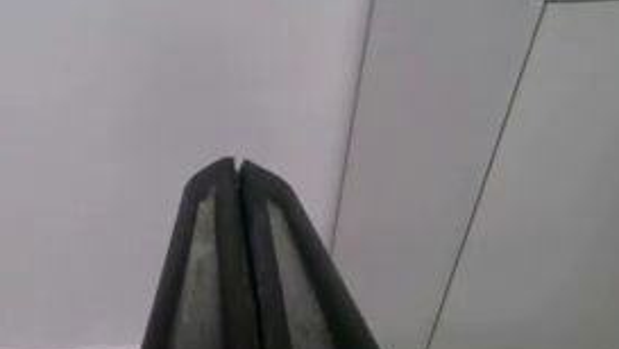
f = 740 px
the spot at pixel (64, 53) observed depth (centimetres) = 62.2
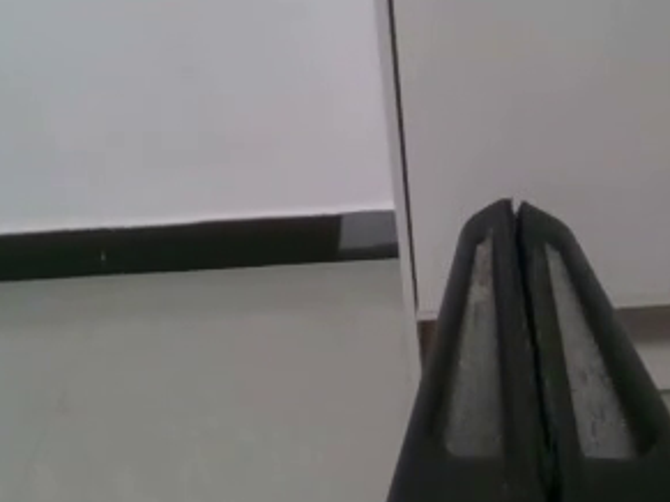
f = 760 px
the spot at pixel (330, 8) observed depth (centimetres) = 70.0
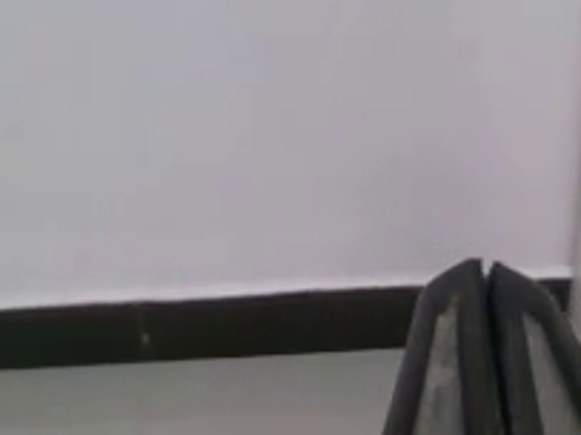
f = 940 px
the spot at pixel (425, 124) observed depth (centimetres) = 65.4
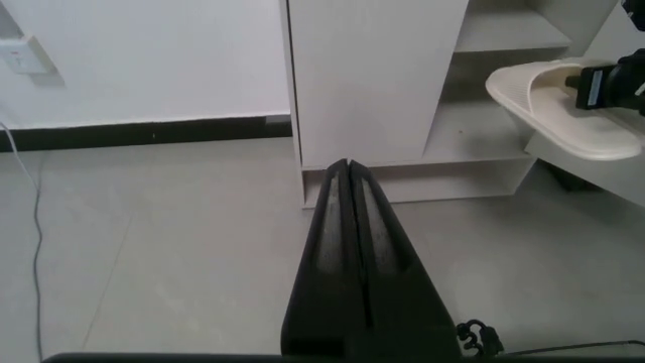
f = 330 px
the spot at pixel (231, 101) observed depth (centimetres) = 72.6
